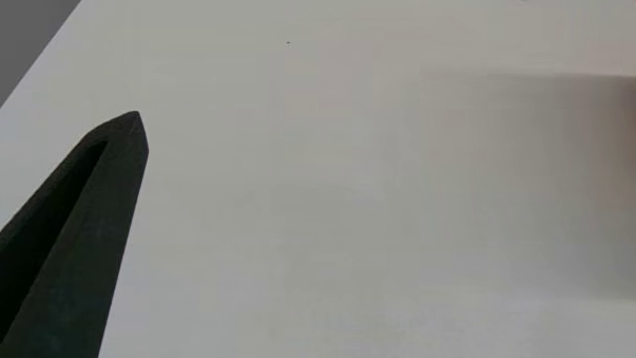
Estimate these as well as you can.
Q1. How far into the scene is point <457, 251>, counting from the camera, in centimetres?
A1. Roughly 36.8 cm.

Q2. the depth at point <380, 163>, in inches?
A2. Around 16.6 in.

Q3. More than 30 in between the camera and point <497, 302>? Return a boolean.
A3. False

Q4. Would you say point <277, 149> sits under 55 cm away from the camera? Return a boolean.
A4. True

